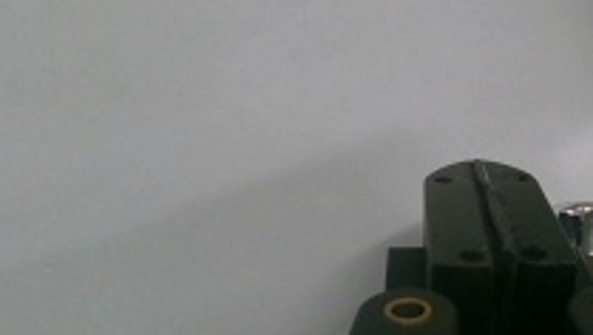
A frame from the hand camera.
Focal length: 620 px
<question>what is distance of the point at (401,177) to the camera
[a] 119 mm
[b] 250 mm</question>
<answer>a</answer>
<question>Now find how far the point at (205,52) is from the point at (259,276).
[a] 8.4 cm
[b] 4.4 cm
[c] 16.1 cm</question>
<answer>b</answer>
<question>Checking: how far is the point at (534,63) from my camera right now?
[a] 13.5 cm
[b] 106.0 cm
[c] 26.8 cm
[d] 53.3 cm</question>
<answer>a</answer>
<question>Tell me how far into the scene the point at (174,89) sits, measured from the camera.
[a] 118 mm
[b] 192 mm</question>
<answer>a</answer>
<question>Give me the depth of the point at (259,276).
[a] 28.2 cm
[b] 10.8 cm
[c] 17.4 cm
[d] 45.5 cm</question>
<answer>b</answer>
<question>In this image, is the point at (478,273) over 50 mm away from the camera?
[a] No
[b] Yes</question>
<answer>b</answer>
